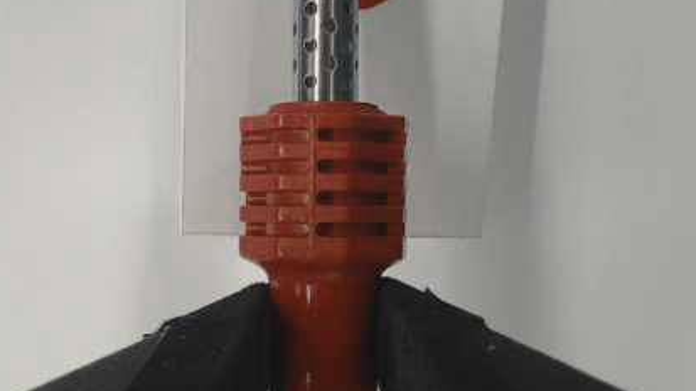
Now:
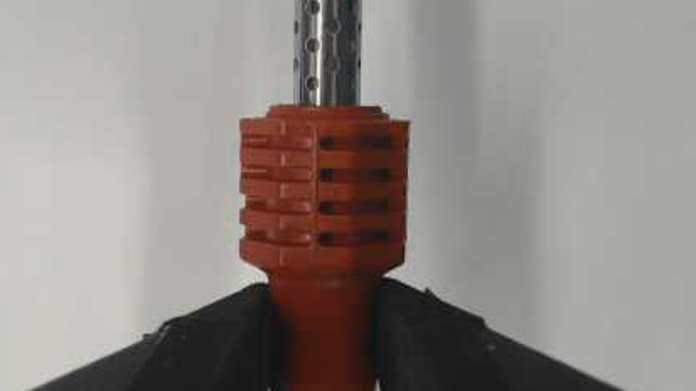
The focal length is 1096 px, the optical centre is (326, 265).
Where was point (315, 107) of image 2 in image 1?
moved
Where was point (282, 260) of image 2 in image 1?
moved
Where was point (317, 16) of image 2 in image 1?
moved
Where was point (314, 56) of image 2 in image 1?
moved
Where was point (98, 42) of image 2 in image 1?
out of view
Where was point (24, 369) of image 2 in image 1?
out of view
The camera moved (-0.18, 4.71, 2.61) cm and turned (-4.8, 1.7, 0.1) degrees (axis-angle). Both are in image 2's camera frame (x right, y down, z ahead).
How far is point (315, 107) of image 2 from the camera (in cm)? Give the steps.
In image 1: it moved, so can't triangulate
Depth ≈ 15.4 cm
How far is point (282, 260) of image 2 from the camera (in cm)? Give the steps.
In image 1: it moved, so can't triangulate
Depth ≈ 15.2 cm
